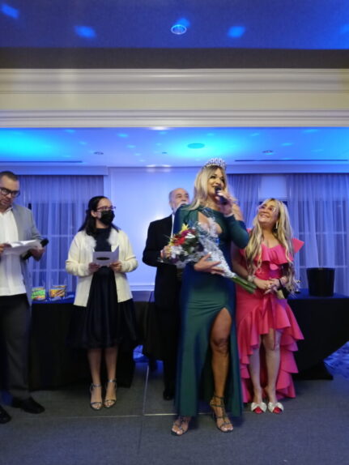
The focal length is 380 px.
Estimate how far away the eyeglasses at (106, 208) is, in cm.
290.0
